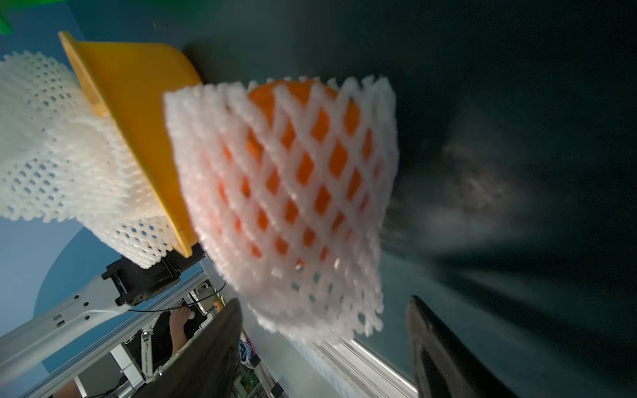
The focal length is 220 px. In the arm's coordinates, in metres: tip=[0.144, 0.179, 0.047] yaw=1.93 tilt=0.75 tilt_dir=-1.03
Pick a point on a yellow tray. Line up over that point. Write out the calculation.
Yellow tray: pixel (127, 73)
Where the gripper would land: (320, 313)
Error right in the image ≈ -0.156 m
Error up in the image ≈ 0.073 m
Image right, in the arm's axes = (cos(yaw), sin(yaw)) = (cos(1.93), sin(1.93)) = (-0.352, 0.936)
Image up, in the arm's axes = (-sin(yaw), cos(yaw)) = (-0.936, -0.352)
Move = error right × image right + error up × image up = -0.156 × (-0.352, 0.936) + 0.073 × (-0.936, -0.352) = (-0.013, -0.172) m
Goal = tip + move = (0.144, 0.179) + (-0.013, -0.172) = (0.131, 0.007) m
Length of the move = √((-0.013)² + (-0.172)²) = 0.172 m
Lined up before moving (within 0.02 m)? 0.172 ≥ 0.02, so no
